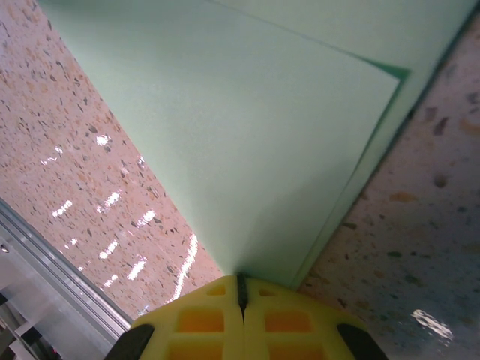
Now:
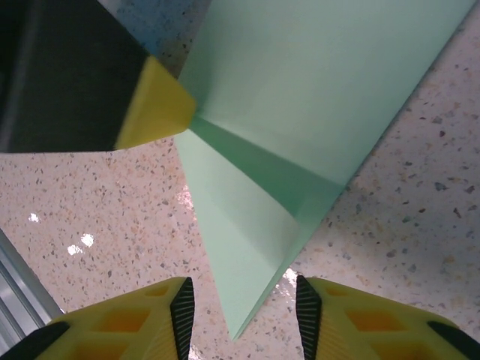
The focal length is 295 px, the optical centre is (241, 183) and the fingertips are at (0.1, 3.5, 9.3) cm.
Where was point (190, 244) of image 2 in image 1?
[152, 193]
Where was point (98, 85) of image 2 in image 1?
out of view
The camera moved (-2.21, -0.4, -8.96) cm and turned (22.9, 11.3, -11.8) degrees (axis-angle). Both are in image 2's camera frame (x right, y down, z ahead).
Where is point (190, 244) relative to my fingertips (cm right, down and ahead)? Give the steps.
Match in image 1: (152, 193)
Lens distortion: small
Without the rotation = (152, 193) rotated by (-22.9, -11.3, 11.8) degrees = (58, 296)
Parallax in x = 58 - 190 = -132 px
Pixels from centre = 58 - 241 = -183 px
Depth = (focal length * move right - pixels from centre * move ahead) / parallax = (295 * (-2.21) - (-183) * (-8.96)) / (-132) = (-651.95 - 1639.68) / (-132) = -2291.63 / (-132) = 17.4 cm
Right of the camera = (x - centre x) * depth / focal length = (190 - 241) * 17.4 / 295 = -3.0 cm
Down from the camera = (y - centre y) * depth / focal length = (244 - 183) * 17.4 / 295 = 3.6 cm
Offset = (right, down, depth) - fingertips = (-3.0, 3.6, 17.4) - (0.1, 3.5, 9.3) = (-3.1, 0.1, 8.1) cm
Between the fingers? no
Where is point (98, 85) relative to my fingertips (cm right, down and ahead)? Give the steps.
Match in image 1: out of view, so can't triangulate
Depth by eye: about 9.4 cm
Right of the camera = (x - centre x) * depth / focal length = (98 - 241) * 9.4 / 295 = -4.6 cm
Down from the camera = (y - centre y) * depth / focal length = (85 - 183) * 9.4 / 295 = -3.1 cm
Offset = (right, down, depth) - fingertips = (-4.6, -3.1, 9.4) - (0.1, 3.5, 9.3) = (-4.7, -6.6, 0.1) cm
Between the fingers? no
